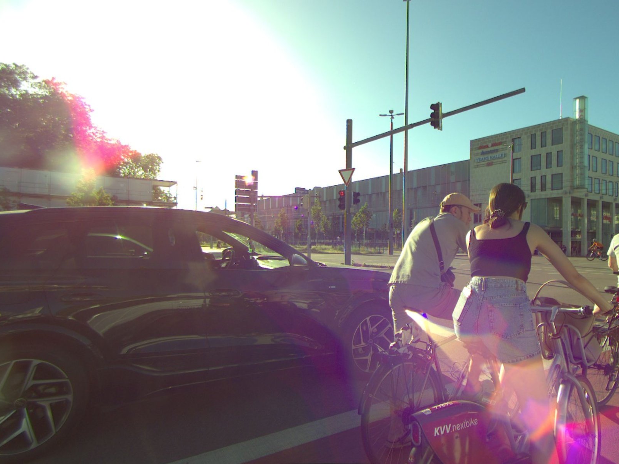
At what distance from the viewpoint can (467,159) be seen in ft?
240

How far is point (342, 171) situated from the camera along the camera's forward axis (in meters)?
16.3

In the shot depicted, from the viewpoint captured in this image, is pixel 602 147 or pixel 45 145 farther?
pixel 602 147

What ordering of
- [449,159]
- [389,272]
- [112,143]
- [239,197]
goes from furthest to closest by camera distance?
1. [449,159]
2. [112,143]
3. [239,197]
4. [389,272]

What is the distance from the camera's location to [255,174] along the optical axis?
111 feet

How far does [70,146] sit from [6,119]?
6.76 metres

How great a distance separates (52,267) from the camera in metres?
2.80

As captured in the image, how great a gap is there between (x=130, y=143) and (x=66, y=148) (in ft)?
58.6

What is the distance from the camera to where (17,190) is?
4059 cm

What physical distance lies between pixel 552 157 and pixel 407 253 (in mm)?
70017

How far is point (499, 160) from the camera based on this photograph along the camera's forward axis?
220 feet

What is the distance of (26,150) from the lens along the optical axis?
47.4 meters

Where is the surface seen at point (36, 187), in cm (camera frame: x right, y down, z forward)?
(-2854, -450, 4166)

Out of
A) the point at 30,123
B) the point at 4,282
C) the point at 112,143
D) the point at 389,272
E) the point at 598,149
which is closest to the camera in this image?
the point at 389,272

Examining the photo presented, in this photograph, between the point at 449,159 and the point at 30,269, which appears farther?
the point at 449,159

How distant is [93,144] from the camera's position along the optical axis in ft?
174

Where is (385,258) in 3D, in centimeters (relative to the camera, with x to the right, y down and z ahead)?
(52, 18, 259)

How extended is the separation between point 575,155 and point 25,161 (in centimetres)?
7577

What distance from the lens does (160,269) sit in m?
3.02

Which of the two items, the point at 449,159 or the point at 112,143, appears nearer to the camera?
the point at 112,143

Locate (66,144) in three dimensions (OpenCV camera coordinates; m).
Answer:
(-31.30, -10.90, 51.15)

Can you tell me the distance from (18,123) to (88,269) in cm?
5634

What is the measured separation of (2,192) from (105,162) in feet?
74.6
